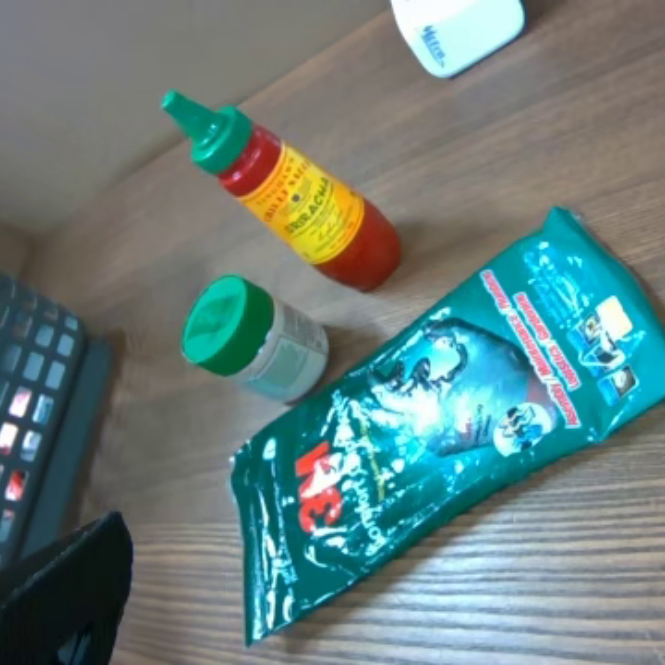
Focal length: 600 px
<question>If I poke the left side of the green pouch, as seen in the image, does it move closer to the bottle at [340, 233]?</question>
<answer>no</answer>
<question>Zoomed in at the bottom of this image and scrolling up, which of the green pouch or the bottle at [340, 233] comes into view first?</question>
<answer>the green pouch</answer>
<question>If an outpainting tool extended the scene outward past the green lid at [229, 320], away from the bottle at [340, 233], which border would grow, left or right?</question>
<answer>left</answer>
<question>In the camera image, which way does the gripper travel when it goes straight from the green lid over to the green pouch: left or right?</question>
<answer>right</answer>
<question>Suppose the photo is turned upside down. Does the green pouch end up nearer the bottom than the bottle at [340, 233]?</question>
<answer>no</answer>
